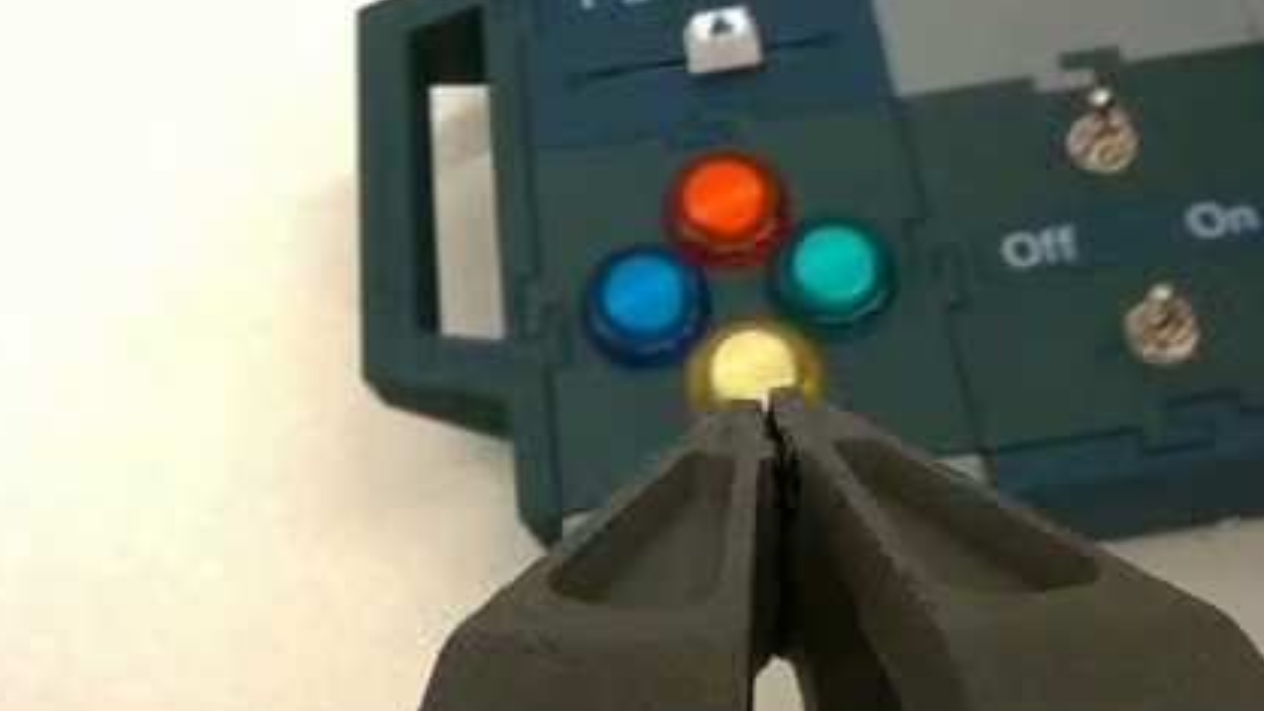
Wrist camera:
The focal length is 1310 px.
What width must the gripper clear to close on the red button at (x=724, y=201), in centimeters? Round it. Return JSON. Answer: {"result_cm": 3}
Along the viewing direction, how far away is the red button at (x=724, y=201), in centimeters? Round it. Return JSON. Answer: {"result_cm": 33}
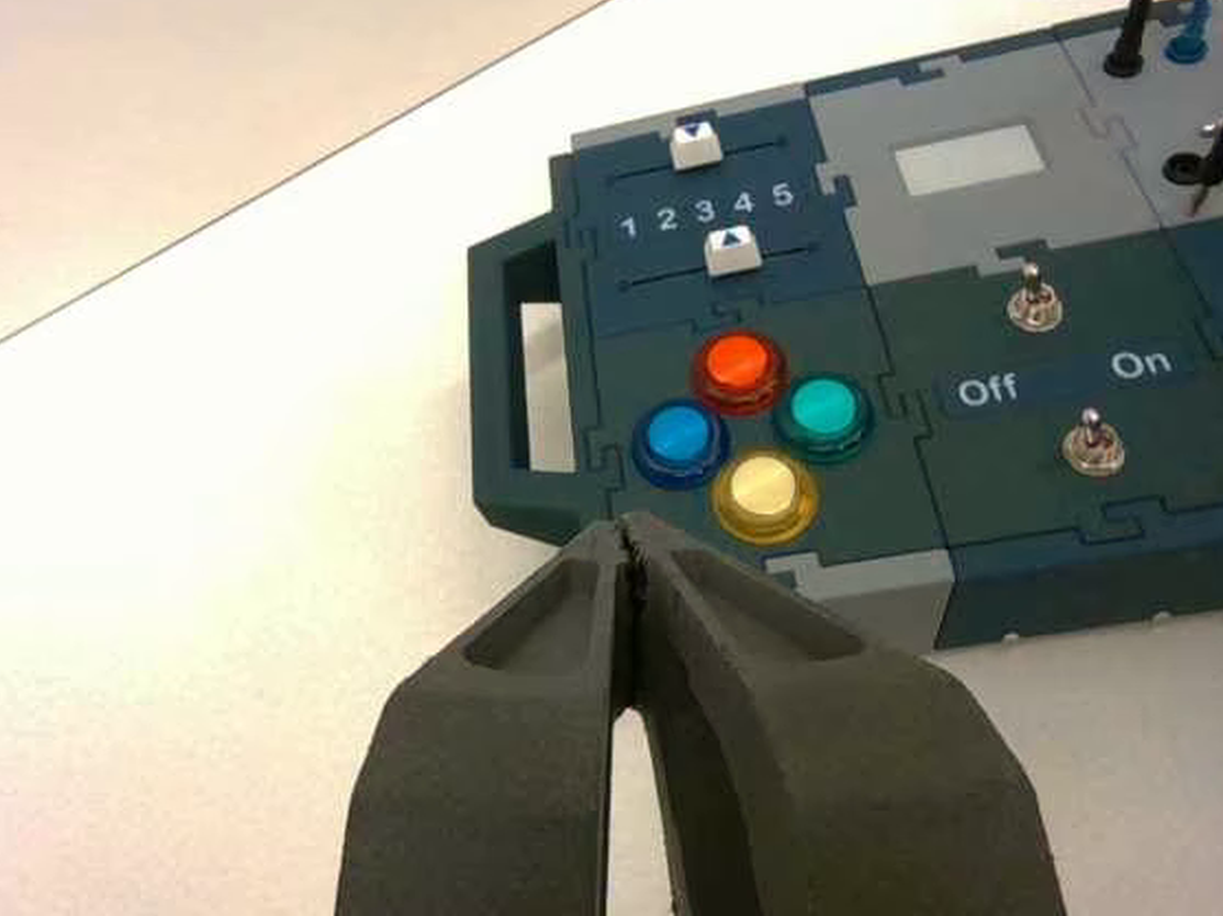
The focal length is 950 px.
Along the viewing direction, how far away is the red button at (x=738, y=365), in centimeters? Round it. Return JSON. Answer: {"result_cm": 32}
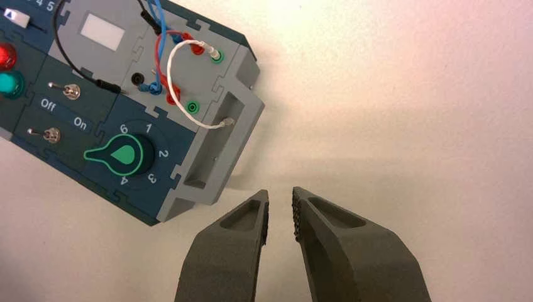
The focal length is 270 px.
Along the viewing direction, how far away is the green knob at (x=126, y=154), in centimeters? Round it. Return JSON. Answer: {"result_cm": 26}
